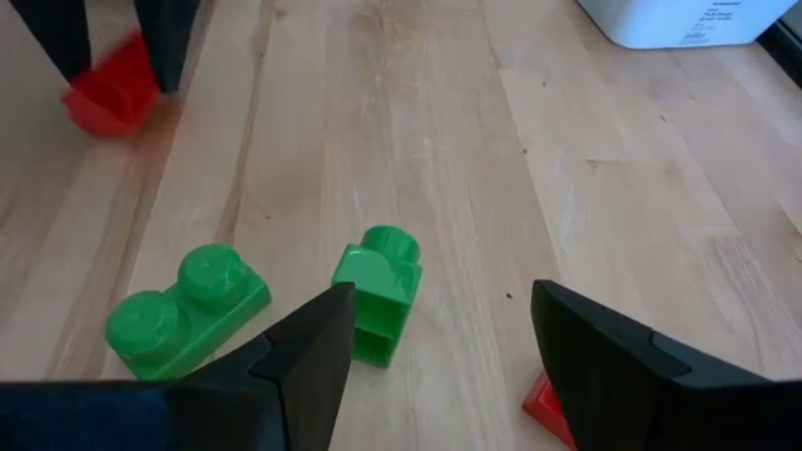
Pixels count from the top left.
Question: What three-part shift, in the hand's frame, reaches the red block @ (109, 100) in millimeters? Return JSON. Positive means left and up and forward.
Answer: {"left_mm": 176, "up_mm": 43, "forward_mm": 141}

